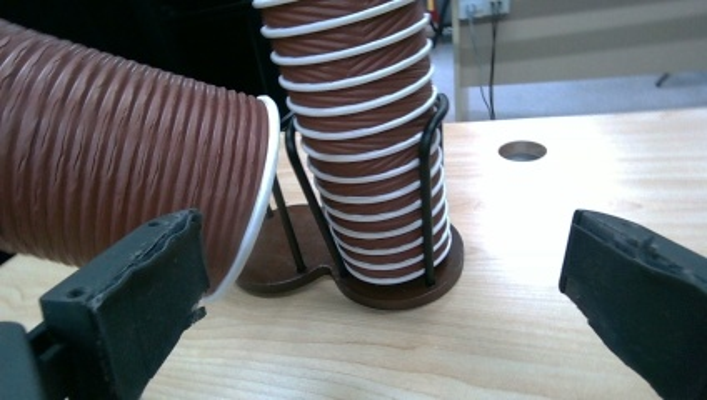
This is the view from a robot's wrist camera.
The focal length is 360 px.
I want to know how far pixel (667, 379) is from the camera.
~64 mm
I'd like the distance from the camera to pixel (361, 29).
~165 mm
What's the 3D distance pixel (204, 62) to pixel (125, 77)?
~1486 mm
